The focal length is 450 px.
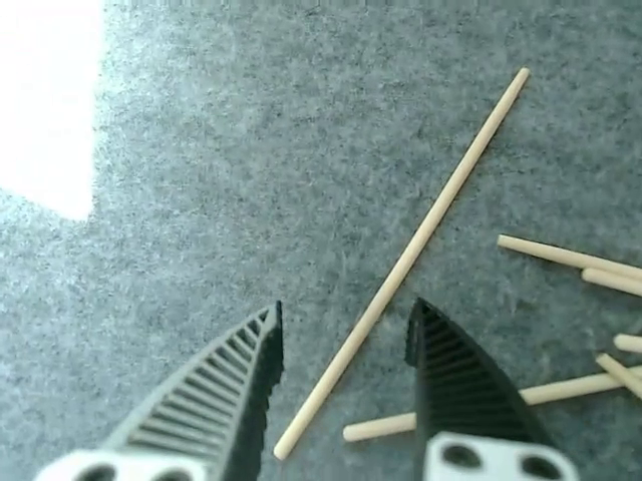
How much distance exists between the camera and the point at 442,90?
20.8 cm

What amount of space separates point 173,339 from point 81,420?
46 millimetres

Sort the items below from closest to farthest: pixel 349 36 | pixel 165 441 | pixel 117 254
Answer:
pixel 165 441 → pixel 117 254 → pixel 349 36

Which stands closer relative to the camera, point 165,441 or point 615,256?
point 165,441

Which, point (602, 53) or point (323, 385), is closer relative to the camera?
point (323, 385)

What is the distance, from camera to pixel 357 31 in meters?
0.222

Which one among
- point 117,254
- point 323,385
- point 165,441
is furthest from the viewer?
point 117,254

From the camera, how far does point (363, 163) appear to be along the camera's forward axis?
0.659ft

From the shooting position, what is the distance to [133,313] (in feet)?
0.624

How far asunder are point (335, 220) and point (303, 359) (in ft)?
0.194

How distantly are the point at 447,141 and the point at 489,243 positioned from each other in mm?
49

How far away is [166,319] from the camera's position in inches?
7.42

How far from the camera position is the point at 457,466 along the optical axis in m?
0.072

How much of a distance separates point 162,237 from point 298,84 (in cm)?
9.5

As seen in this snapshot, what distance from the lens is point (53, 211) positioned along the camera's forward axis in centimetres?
20.6

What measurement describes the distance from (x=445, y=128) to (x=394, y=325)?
9.1 centimetres

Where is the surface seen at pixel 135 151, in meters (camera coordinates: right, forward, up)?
(-0.085, 0.212, 0.042)

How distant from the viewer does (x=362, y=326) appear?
18.0cm

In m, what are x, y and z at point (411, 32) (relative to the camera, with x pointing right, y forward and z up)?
(0.045, 0.219, 0.101)

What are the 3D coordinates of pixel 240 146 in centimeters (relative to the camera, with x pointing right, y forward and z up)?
(-3.6, 20.8, 4.4)

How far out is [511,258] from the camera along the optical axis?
185 mm

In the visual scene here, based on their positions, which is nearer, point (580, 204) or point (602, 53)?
point (580, 204)

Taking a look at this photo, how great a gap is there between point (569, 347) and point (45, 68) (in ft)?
0.891
